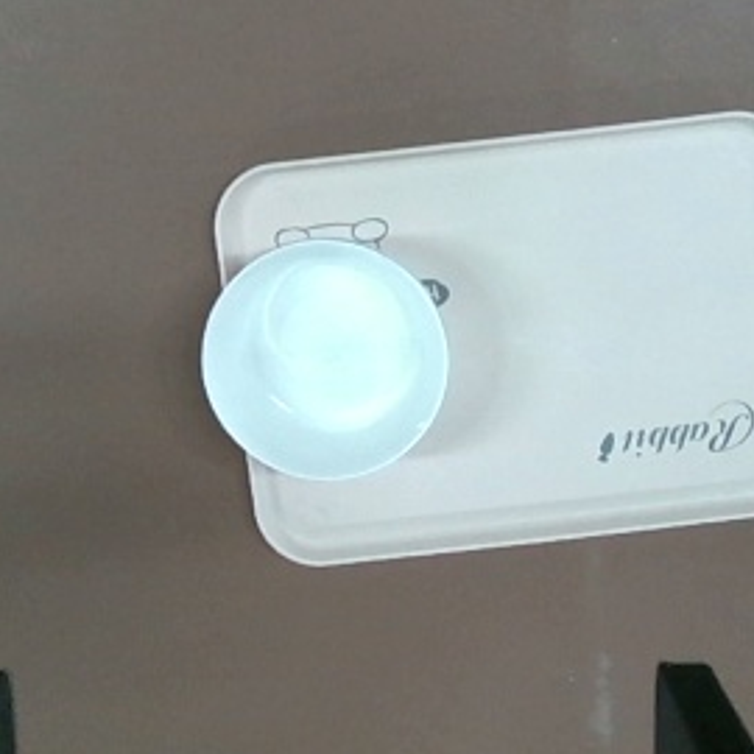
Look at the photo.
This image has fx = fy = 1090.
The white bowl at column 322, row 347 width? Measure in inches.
4.7
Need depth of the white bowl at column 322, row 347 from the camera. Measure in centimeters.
56.3
